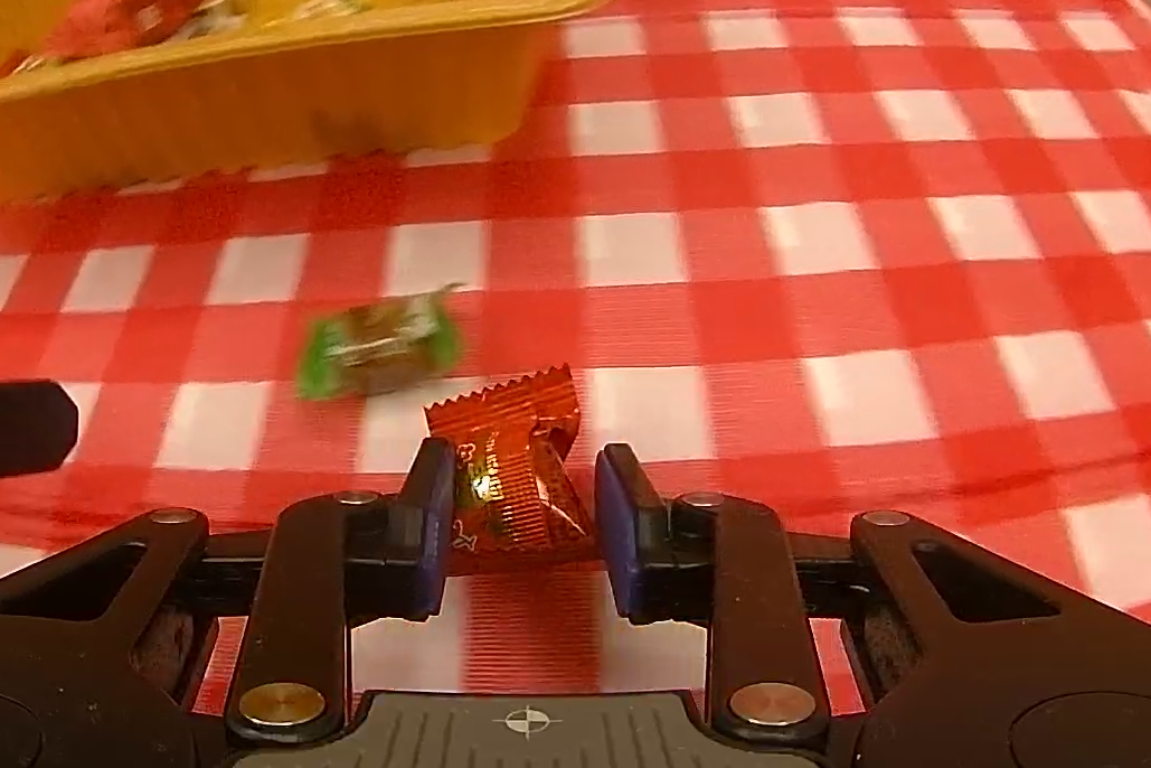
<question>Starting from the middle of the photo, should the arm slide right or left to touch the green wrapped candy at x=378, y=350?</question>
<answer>Left</answer>
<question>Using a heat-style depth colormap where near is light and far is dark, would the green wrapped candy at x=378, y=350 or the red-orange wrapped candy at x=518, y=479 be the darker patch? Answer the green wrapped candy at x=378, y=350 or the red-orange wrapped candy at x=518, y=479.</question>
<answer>The green wrapped candy</answer>
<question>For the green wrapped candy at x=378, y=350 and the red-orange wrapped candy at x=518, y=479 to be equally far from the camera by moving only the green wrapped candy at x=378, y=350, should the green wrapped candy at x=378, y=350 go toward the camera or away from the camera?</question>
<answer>Toward the camera</answer>
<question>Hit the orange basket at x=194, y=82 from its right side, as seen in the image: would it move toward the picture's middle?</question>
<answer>No</answer>
